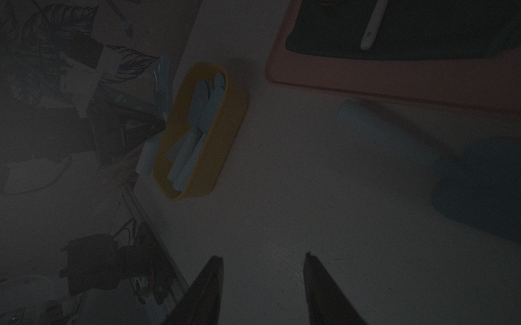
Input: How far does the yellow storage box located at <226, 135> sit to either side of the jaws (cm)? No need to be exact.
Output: left 7cm
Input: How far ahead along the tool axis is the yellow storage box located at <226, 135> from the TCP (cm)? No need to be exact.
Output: roughly 25cm
